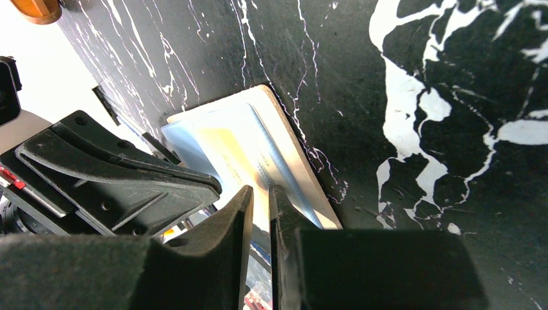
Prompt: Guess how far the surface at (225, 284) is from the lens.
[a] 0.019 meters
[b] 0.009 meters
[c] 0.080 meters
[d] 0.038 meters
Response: [c]

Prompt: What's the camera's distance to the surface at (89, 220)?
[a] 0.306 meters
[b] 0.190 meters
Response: [b]

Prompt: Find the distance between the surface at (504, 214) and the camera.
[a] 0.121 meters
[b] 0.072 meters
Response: [b]

